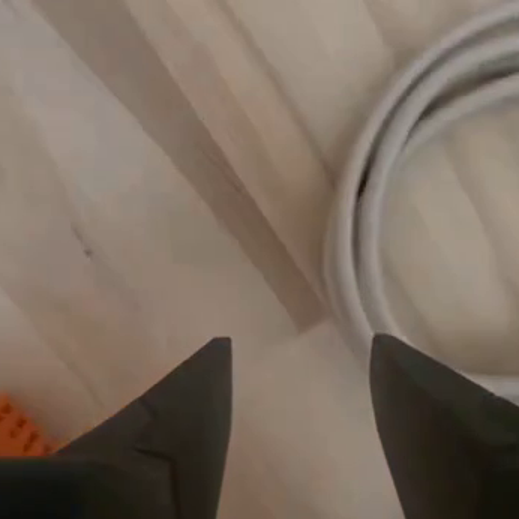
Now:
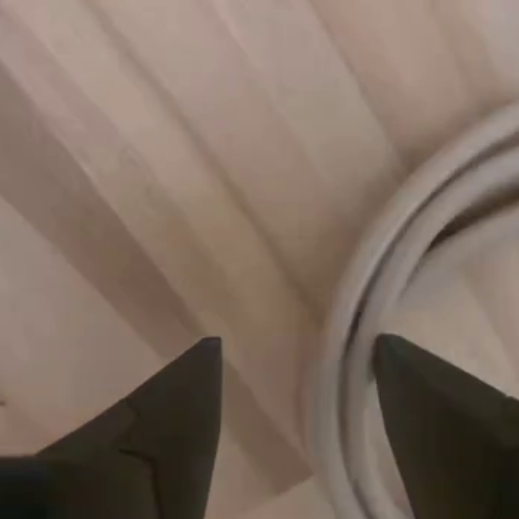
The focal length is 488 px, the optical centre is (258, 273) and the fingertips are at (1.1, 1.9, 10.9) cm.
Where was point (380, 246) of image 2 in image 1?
[381, 119]
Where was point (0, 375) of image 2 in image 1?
[88, 226]
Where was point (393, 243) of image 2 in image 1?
[392, 110]
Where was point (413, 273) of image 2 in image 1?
[406, 136]
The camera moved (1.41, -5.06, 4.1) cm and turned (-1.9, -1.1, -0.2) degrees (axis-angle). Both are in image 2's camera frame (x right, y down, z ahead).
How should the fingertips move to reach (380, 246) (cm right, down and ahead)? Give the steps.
Same point in image 1: (381, 119)
Lens distortion: small
With the camera's turn undone = (381, 119) rotated by (1.9, 1.1, 0.2) degrees = (393, 101)
Shift in y = 101 - 246 = -145 px
Pixels from centre = 101 - 273 = -172 px
Depth = (focal length * move down - pixels from centre * move ahead) / shift = (488 * (-5.06) - (-172) * 4.1) / (-145) = (-2469.28 - (-705.2)) / (-145) = -1764.08 / (-145) = 12.2 cm
Right of the camera = (x - centre x) * depth / focal length = (380 - 258) * 12.2 / 488 = 3.0 cm
Down from the camera = (y - centre y) * depth / focal length = (246 - 273) * 12.2 / 488 = -0.7 cm
Offset = (right, down, depth) - fingertips = (3.0, -0.7, 12.2) - (1.1, 1.9, 10.9) = (1.9, -2.6, 1.3) cm
Between the fingers? no
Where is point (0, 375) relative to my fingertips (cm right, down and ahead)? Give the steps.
Same point in image 1: (88, 226)
Lens distortion: small
With the camera's turn undone = (88, 226) rotated by (1.9, 1.1, 0.2) degrees = (98, 209)
Shift in y = 209 - 375 = -166 px
Pixels from centre = 209 - 273 = -64 px
Depth = (focal length * move down - pixels from centre * move ahead) / shift = (488 * (-5.06) - (-64) * 4.1) / (-166) = (-2469.28 - (-262.4)) / (-166) = -2206.88 / (-166) = 13.3 cm
Right of the camera = (x - centre x) * depth / focal length = (0 - 258) * 13.3 / 488 = -7.0 cm
Down from the camera = (y - centre y) * depth / focal length = (375 - 273) * 13.3 / 488 = 2.8 cm
Offset = (right, down, depth) - fingertips = (-7.0, 2.8, 13.3) - (1.1, 1.9, 10.9) = (-8.1, 0.9, 2.4) cm
Between the fingers? no
